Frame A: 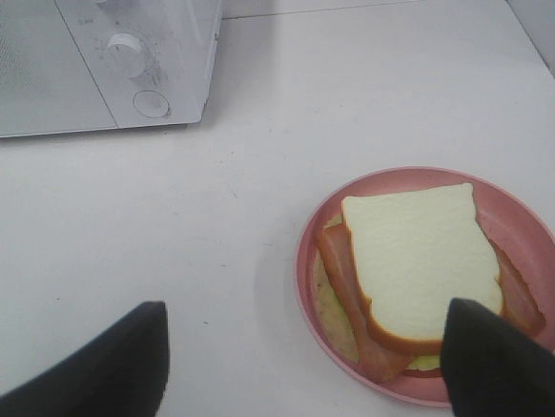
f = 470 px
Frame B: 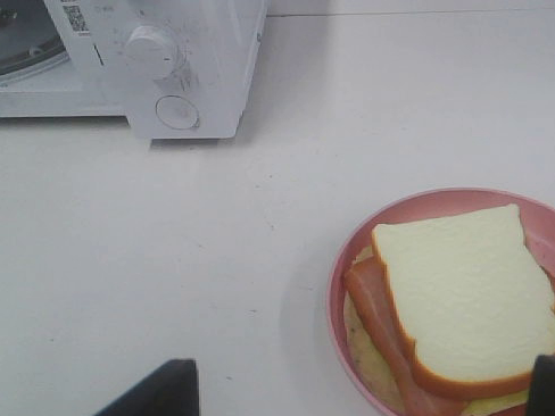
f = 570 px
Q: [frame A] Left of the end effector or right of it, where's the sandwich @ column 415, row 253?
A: Right, no doubt.
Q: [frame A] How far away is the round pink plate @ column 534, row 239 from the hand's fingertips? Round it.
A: Something like 13 inches.
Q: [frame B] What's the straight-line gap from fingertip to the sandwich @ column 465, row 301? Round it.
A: approx 10 inches
